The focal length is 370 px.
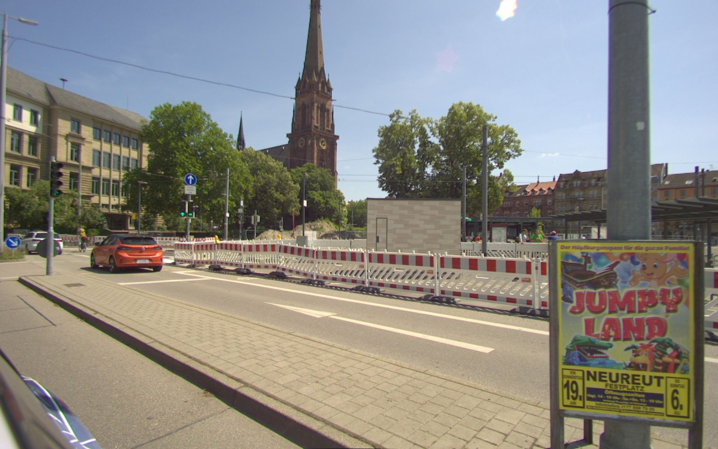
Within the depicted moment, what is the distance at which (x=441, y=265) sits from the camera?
8.63m

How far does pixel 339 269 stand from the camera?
1779 cm

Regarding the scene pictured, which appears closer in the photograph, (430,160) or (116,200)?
(430,160)

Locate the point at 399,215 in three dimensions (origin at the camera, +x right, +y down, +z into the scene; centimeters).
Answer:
(184, -29, 1471)

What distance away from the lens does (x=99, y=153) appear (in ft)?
203

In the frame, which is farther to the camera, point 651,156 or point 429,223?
point 429,223

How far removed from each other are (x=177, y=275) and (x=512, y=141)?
162ft

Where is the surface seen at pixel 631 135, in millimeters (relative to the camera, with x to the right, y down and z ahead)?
(1418, -434, 1904)

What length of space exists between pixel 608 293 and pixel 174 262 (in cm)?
1799

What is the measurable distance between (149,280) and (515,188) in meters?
52.9

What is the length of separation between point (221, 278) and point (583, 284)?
13.0m

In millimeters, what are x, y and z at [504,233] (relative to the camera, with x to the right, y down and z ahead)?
(12271, 826, 30296)

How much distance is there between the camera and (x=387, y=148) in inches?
2315

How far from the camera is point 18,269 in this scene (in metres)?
14.8

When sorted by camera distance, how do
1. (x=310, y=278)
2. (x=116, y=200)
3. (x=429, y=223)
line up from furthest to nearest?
(x=116, y=200)
(x=429, y=223)
(x=310, y=278)

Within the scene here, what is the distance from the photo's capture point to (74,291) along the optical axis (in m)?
8.36

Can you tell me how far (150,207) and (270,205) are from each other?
18043 mm

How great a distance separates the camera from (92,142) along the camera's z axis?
60.9 m

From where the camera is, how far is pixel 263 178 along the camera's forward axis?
63514mm

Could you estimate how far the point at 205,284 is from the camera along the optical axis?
1071cm

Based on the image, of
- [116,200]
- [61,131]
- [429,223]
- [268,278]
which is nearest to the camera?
[268,278]

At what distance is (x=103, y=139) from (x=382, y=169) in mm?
47333

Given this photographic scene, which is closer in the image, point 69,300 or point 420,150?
point 69,300
